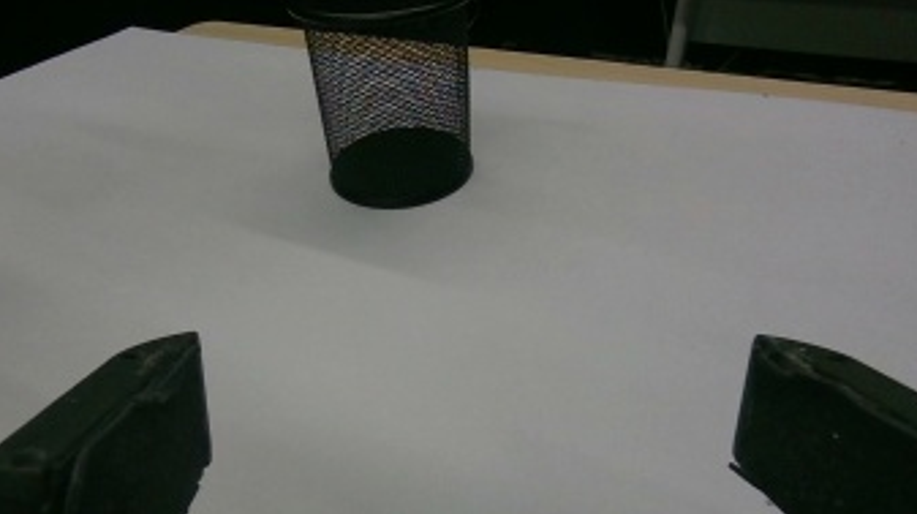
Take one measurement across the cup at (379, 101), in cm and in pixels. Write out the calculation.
Physical size ≈ 7.5 cm
Endpoints: (319, 101), (469, 101)
Size in the image = 469 - 319 = 150 px
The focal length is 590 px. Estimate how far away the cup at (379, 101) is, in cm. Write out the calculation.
Depth = focal length · physical size / size in the image = 590 · 7.5 / 150 = 29.5 cm
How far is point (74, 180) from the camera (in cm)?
37.1
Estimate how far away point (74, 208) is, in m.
0.35
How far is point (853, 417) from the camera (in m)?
0.07
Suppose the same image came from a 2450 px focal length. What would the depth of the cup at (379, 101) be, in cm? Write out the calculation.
Depth = focal length · physical size / size in the image = 2450 · 7.5 / 150 = 122.5 cm
